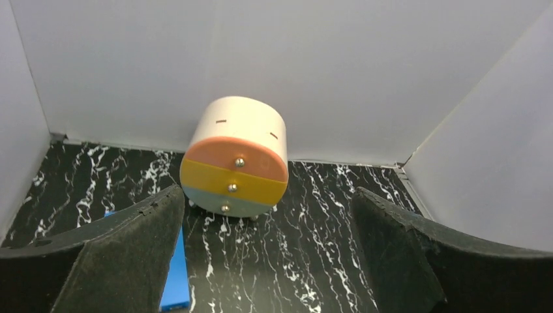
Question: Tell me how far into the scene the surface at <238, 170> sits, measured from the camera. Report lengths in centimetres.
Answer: 58.4

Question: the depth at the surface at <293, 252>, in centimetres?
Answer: 69.4

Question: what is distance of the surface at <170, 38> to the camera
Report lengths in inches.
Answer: 24.7

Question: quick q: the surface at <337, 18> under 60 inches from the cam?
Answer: Yes

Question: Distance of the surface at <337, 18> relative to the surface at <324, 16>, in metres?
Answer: 0.034

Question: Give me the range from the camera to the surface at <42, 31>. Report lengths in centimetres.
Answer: 56.6

